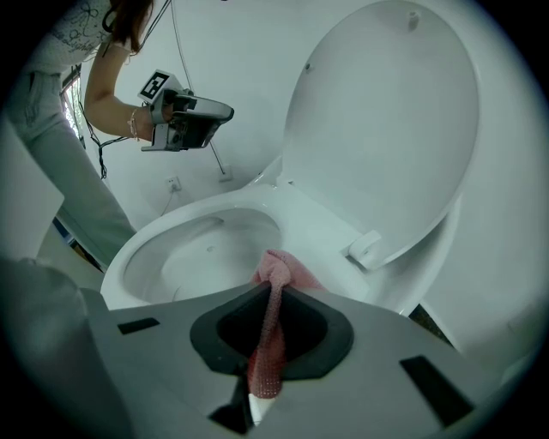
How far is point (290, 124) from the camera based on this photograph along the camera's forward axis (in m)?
0.296

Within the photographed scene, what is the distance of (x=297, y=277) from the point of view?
10.8 centimetres

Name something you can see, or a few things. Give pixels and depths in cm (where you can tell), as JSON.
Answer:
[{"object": "raised lid", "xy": [387, 128]}, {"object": "pink cloth", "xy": [281, 273], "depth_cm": 10.5}, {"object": "white toilet seat", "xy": [319, 230], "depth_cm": 16.9}]

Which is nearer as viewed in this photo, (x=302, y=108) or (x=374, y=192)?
(x=374, y=192)

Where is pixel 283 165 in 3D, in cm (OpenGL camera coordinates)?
(2.7, 15.4, -34.9)

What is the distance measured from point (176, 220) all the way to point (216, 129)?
23.0 cm

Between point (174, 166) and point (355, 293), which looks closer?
point (355, 293)

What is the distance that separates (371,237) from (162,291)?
15.75 inches

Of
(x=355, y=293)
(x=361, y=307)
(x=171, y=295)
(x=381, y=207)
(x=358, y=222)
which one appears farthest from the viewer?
(x=171, y=295)

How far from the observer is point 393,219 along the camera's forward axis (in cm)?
11.5

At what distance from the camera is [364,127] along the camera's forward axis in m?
0.140

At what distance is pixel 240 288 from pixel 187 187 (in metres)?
0.872

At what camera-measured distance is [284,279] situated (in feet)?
0.331

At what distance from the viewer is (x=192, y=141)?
22.4 cm

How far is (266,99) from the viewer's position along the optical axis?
24.92 inches

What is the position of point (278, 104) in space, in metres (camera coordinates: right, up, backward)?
(0.027, 0.737, -0.667)

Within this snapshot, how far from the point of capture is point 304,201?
0.765 ft

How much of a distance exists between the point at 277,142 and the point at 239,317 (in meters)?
0.921
